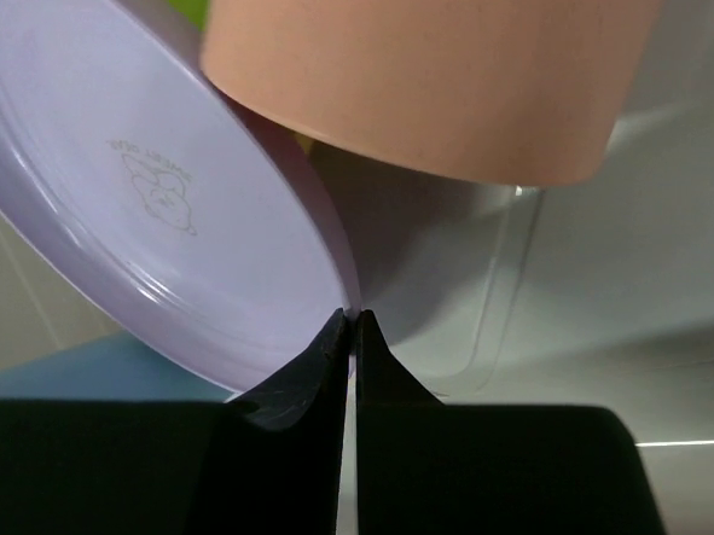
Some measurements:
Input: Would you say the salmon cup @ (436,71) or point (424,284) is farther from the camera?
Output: Point (424,284)
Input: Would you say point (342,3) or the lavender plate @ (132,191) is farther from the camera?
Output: The lavender plate @ (132,191)
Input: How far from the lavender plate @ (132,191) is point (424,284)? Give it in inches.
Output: 4.9 inches
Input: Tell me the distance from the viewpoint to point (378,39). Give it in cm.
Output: 6.7 centimetres
